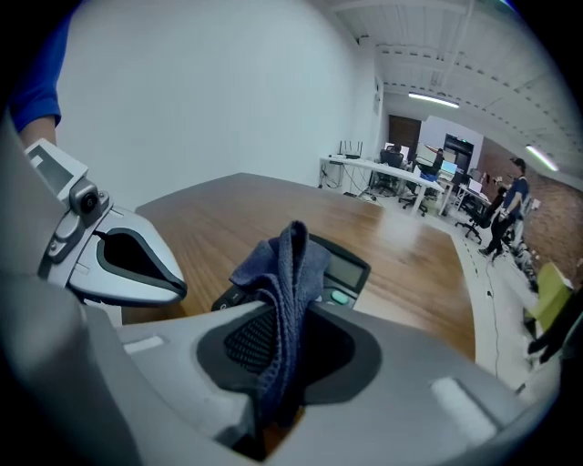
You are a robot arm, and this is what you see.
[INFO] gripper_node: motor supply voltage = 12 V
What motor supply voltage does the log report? The log reports a motor supply voltage of 12 V.
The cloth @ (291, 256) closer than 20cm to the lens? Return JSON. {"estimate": true}
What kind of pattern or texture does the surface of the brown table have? The brown tabletop has a wood-grain pattern.
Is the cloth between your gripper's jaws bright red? No, it's dark blue
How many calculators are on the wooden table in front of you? One
